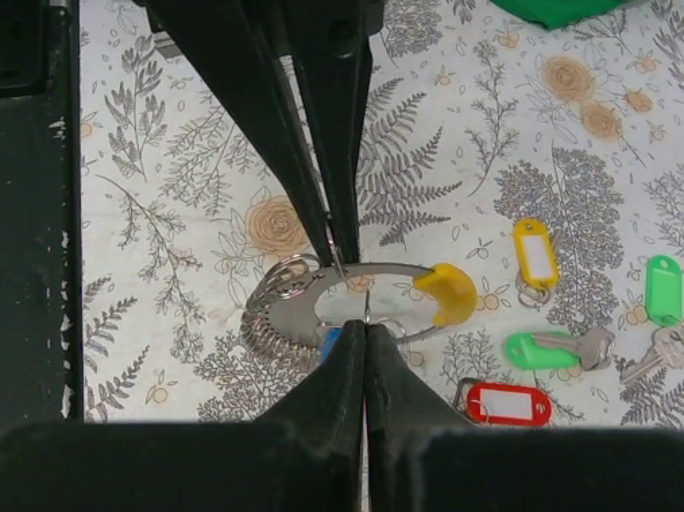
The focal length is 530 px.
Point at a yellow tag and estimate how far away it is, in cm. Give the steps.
Location: (540, 271)
Edges: (518, 257), (553, 249)
Size in pixels = sqrt((553 - 518)**2 + (257 - 249)**2) = 36 px
Actual size ~ 2.3 cm
Distance from the camera = focal length * actual size / size in pixels = 530 * 2.3 / 36 = 33.9 cm
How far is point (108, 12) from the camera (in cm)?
35.7
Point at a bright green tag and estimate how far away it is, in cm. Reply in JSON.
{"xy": [524, 355], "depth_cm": 29.5}
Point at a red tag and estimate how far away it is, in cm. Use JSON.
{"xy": [501, 404], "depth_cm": 29.0}
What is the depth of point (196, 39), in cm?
11.9
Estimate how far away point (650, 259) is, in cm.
33.6
